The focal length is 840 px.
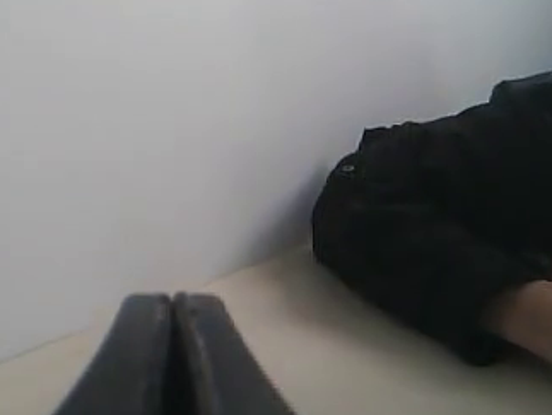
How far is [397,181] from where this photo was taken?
83.0cm

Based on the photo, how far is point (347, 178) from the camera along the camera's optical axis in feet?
2.881

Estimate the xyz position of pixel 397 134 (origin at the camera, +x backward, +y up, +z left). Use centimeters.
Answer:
(-87.7, 7.6, -12.3)

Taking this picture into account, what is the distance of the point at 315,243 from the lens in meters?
0.896

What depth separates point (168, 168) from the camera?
2.672 ft

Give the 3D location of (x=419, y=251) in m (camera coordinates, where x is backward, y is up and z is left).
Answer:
(-0.752, -0.037, -0.122)

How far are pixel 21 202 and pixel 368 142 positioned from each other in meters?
0.399

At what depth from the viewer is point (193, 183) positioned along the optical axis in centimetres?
84.3

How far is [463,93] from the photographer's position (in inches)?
44.37

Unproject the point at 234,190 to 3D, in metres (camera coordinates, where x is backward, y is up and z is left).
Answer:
(-0.885, 0.018, 0.043)

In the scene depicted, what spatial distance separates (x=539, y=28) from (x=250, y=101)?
0.534m

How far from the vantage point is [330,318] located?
0.833m

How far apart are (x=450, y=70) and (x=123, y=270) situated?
0.517 m

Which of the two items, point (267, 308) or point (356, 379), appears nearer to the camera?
point (356, 379)

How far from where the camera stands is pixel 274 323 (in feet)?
2.688

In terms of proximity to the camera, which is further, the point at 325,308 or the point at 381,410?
the point at 325,308

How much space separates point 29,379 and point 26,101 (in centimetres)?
24.3

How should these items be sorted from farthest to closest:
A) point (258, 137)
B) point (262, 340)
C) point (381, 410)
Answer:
point (258, 137) → point (262, 340) → point (381, 410)

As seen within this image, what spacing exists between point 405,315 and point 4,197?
0.364 meters

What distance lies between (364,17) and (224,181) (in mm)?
254

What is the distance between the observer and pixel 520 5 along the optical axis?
45.52 inches

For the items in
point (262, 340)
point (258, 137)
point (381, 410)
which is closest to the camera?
point (381, 410)
